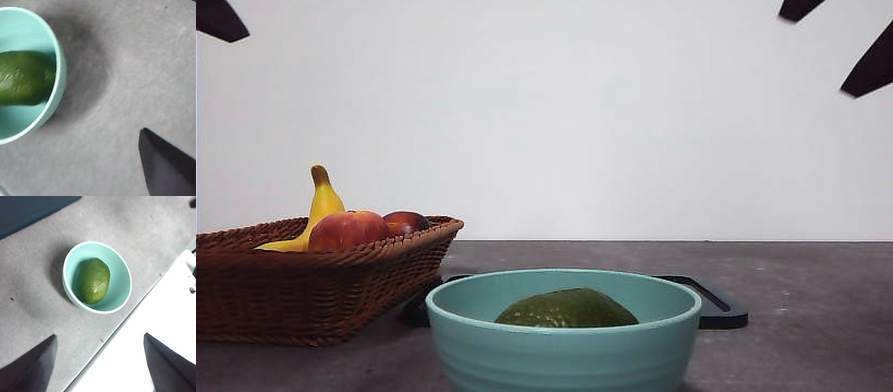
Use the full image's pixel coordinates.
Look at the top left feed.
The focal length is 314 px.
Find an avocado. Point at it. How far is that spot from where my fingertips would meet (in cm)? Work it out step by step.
Where the fingertips would meet: pixel (62, 139), depth ≈ 12.3 cm
Avocado: pixel (15, 77), depth ≈ 26.4 cm
Forward = object depth - fingertip depth = 26.4 - 12.3 = 14.1 cm
Right of the fingertips ≈ -3.8 cm
Down from the fingertips ≈ -1.8 cm
Total distance = sqrt(forward^2 + right^2 + down^2) = sqrt(14.1^2 + (-3.8)^2 + (-1.8)^2) = 14.7 cm
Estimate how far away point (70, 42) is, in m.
0.312
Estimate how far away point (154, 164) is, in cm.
10.4
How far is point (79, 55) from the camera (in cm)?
30.5
